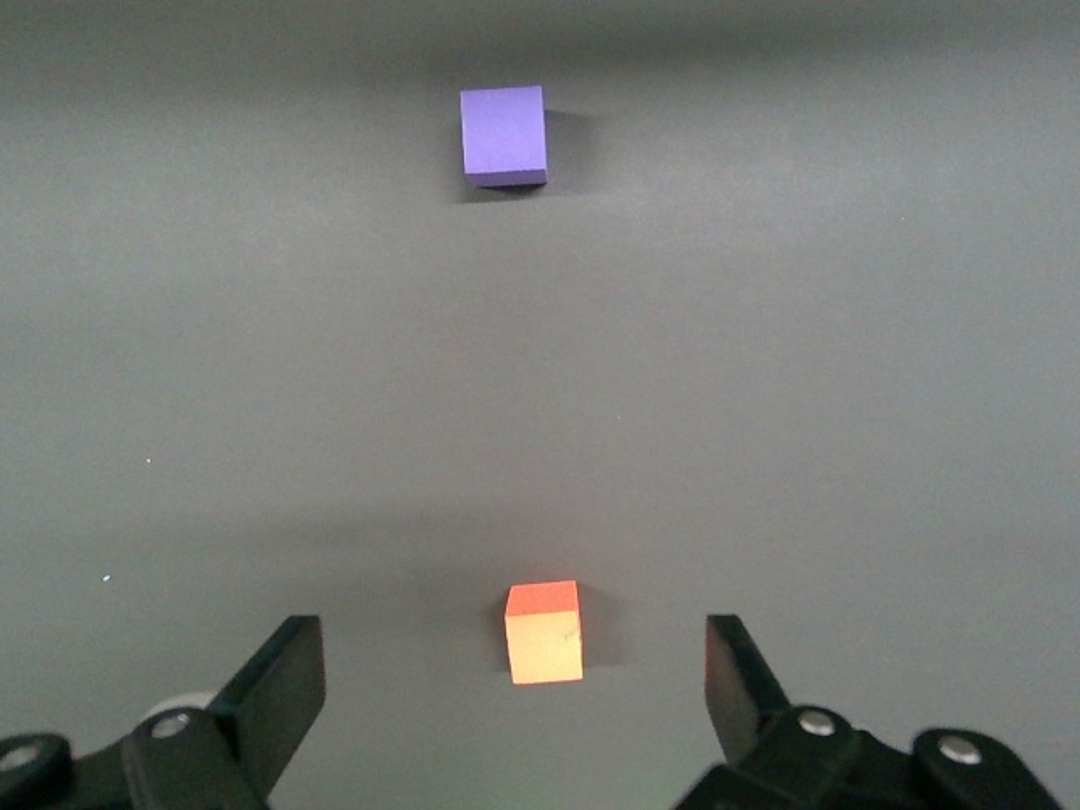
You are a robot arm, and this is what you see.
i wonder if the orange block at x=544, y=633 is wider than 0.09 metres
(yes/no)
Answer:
no
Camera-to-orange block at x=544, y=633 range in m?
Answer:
It's about 0.550 metres away.
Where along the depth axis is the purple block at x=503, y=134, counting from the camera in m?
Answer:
It's roughly 0.484 metres from the lens.
